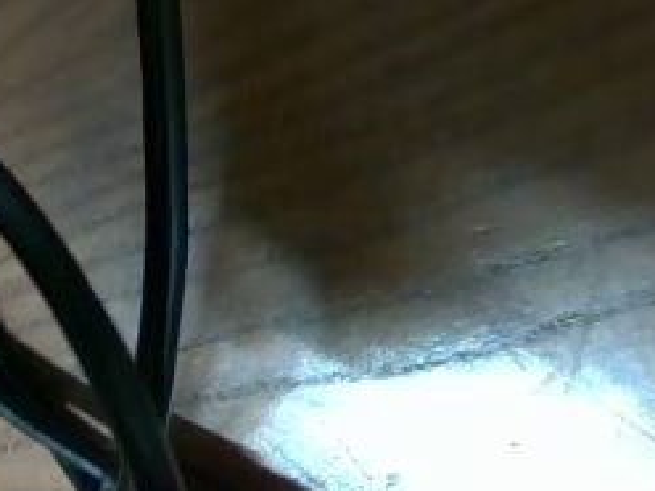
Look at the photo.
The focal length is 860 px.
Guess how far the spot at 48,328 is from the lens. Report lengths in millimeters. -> 123 mm.
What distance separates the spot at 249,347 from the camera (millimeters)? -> 120 mm.
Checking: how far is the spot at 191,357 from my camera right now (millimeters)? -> 122 mm.
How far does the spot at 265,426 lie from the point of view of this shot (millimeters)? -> 124 mm.
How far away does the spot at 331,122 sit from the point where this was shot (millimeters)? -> 109 mm.
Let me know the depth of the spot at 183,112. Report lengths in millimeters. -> 109 mm.
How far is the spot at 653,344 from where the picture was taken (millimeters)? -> 113 mm.
